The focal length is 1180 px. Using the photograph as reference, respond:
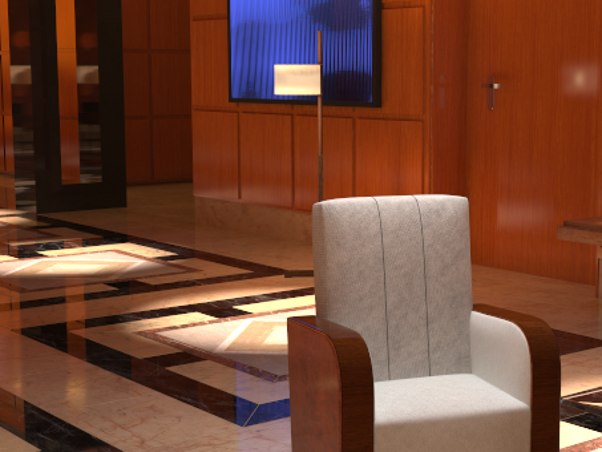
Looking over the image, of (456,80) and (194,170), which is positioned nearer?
(456,80)

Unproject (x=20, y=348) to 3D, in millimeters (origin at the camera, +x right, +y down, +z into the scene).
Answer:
(-1407, 620, 6050)

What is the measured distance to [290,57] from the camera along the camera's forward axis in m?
9.44

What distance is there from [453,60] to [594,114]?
1249mm

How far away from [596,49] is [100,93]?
6.05 metres

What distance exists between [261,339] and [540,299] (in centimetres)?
195

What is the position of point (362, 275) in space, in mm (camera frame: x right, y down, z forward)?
(203, 164, 3878)

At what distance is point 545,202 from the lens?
7.90 m

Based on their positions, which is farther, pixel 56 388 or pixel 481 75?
pixel 481 75

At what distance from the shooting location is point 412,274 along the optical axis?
392 centimetres

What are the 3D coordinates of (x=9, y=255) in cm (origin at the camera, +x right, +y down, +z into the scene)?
(-220, 23, 913)

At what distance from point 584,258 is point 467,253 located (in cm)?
388

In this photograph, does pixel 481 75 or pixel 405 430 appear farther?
pixel 481 75

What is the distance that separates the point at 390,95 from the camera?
28.1 ft

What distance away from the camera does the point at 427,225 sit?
3954 millimetres

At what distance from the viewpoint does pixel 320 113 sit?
310 inches

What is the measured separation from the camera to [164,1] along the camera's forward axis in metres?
14.6

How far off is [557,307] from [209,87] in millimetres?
4668

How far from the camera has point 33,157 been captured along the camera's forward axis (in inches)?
462

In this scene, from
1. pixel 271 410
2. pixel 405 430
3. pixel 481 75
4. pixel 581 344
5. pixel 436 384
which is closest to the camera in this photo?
pixel 405 430

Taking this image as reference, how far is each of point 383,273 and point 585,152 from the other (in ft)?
13.3

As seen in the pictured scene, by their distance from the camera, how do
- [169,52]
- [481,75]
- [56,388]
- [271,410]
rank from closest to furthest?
[271,410] → [56,388] → [481,75] → [169,52]

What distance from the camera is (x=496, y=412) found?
3603 mm
